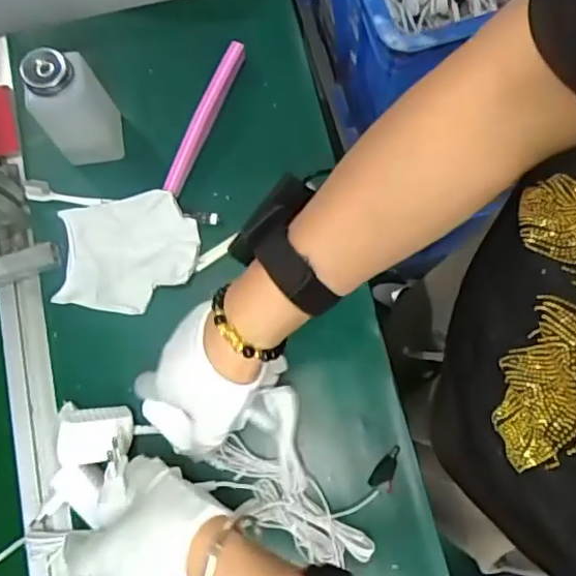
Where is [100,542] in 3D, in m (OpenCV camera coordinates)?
(-0.125, 0.171, 0.391)

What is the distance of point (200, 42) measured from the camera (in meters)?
0.60

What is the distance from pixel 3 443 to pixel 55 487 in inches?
4.11

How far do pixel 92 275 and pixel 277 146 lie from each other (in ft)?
0.73

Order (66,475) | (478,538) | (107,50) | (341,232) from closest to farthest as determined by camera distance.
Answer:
(341,232), (66,475), (478,538), (107,50)

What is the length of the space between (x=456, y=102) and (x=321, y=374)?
280 mm

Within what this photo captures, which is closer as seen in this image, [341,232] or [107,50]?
[341,232]

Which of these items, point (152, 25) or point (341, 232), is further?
point (152, 25)

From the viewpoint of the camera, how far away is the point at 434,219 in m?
0.34

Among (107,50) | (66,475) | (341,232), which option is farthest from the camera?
(107,50)

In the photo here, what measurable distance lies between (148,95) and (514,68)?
40.9 cm

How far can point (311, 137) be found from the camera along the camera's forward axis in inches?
23.32

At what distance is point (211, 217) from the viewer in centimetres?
54.2

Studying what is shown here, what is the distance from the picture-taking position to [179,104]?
0.60 m

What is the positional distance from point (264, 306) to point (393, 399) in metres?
0.20

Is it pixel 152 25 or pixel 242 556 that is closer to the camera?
pixel 242 556

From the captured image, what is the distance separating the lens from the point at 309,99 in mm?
582

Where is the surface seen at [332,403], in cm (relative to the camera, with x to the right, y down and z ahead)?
(3.9, 10.1, 50.7)

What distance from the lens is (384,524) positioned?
19.23 inches

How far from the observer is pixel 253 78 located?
1.901 ft

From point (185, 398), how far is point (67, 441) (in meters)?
0.13

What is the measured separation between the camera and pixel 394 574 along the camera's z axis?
47.5 centimetres

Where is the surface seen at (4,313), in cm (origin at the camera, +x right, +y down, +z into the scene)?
(-26.4, 2.4, 54.0)
